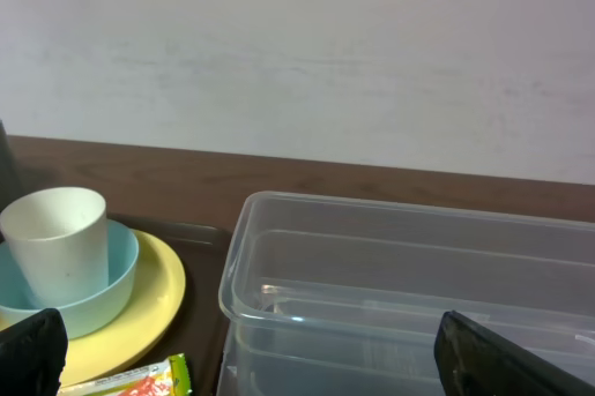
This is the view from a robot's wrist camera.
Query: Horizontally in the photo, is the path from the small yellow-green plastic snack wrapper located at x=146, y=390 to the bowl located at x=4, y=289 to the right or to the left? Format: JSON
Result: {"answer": "left"}
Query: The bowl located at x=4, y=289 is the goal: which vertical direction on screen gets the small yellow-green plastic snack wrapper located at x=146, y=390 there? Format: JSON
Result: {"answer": "up"}
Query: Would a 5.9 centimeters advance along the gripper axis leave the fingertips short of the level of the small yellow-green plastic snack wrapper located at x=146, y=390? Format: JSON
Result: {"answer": true}
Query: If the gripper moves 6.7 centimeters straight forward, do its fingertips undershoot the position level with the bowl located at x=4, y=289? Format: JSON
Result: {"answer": true}
